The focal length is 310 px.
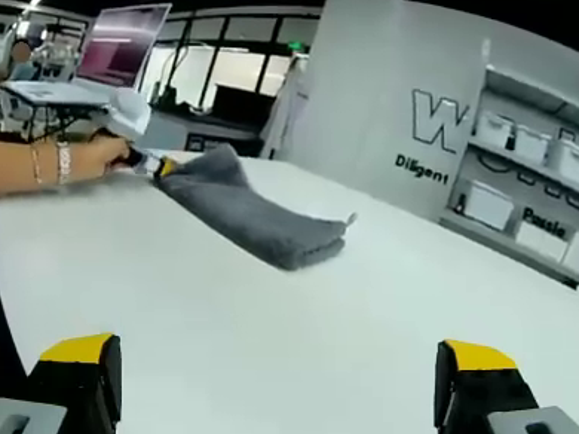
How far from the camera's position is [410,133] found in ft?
8.701

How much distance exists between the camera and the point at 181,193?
1.617 ft

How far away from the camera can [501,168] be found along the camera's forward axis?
2.251 m

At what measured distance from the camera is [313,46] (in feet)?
9.357

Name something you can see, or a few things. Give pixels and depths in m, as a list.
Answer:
- table (269, 320): 0.284 m
- laptop (118, 48): 0.616 m

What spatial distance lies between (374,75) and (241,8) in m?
2.815

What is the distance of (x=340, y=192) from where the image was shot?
1086 millimetres

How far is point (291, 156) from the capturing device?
10.153ft

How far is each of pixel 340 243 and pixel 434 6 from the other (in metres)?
3.079

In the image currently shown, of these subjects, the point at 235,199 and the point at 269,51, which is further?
the point at 269,51

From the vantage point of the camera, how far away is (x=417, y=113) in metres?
2.592

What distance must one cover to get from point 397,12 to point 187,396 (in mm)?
3311

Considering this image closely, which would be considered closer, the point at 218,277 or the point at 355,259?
the point at 218,277

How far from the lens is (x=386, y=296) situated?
1.331 feet

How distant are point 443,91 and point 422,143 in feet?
1.754

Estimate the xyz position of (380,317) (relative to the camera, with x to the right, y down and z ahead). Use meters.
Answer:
(0.108, 0.118, 0.347)

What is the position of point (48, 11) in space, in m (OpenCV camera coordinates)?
(-5.114, -4.353, 4.095)

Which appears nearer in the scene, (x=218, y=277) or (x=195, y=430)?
(x=195, y=430)
